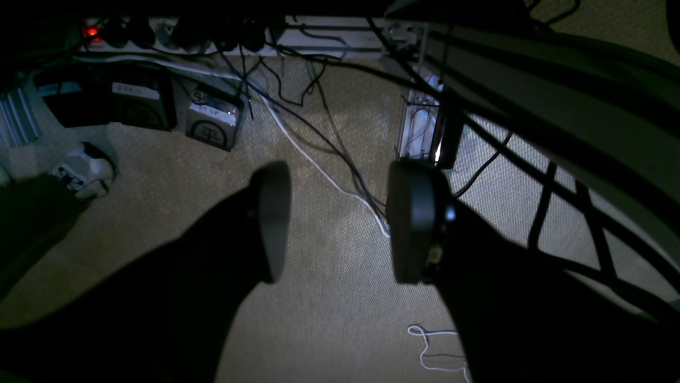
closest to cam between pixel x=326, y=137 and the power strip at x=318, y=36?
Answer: The power strip at x=318, y=36.
